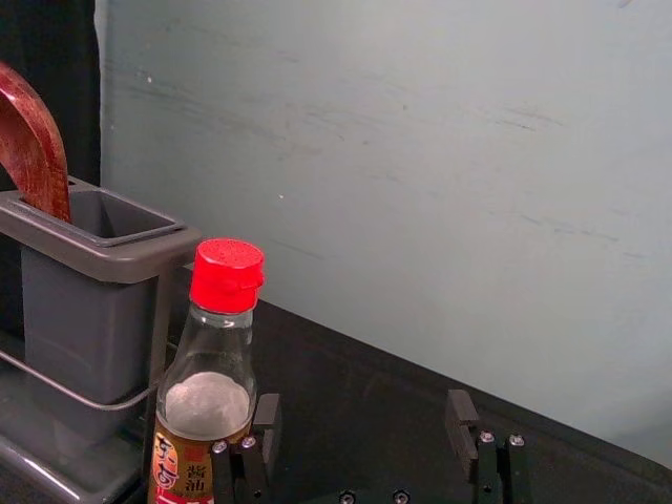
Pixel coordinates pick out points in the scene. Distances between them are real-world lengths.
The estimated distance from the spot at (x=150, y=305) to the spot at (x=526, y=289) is 24.4 in.
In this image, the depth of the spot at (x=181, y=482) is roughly 7.7 in.
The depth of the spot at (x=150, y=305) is 8.0 in.
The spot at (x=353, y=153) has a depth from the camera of 27.9 in.
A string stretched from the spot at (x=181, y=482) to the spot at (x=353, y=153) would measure 23.4 in.
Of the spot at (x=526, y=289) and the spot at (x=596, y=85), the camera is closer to the spot at (x=596, y=85).
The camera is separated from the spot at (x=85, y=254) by 6.7 in.
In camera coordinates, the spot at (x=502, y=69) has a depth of 23.6 in.
